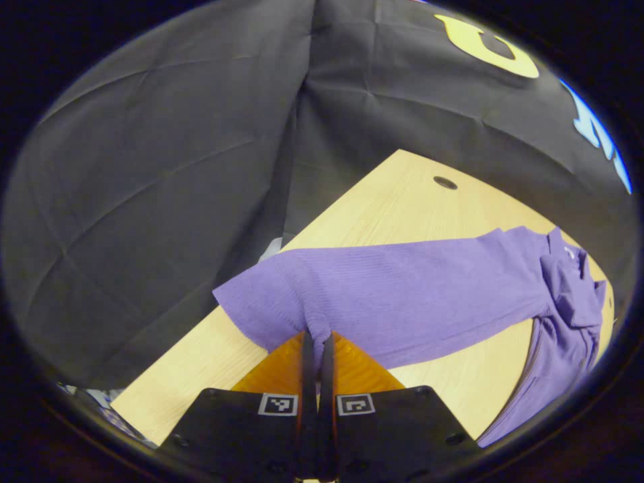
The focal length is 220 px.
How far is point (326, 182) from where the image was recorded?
2.822 feet

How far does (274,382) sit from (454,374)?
0.517 ft

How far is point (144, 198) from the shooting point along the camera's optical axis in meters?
0.40

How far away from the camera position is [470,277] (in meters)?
0.21

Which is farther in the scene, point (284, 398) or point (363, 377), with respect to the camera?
point (363, 377)

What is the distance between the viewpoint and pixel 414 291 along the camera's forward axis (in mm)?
191

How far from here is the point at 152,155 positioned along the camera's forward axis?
371mm

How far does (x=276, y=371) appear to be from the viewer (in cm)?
8.8

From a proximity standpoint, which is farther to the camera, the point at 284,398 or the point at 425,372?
the point at 425,372

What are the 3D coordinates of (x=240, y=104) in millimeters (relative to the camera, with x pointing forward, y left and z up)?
(508, 252, 488)

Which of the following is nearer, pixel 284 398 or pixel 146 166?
pixel 284 398

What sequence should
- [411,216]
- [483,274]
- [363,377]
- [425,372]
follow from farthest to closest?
1. [411,216]
2. [483,274]
3. [425,372]
4. [363,377]

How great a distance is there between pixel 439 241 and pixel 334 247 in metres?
0.14

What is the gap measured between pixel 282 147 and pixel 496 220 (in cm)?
76.7

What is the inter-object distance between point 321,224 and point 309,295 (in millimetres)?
111

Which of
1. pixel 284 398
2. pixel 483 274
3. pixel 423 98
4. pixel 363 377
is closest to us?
pixel 284 398

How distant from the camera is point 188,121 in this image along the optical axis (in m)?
0.41

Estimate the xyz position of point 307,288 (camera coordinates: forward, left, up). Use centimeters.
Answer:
(18.4, 1.3, -4.7)

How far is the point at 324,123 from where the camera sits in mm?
709

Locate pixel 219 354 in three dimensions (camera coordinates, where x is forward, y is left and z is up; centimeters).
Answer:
(14.5, 8.8, -11.0)

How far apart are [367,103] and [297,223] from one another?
69.2 centimetres

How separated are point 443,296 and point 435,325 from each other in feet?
0.13

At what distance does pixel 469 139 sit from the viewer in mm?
437
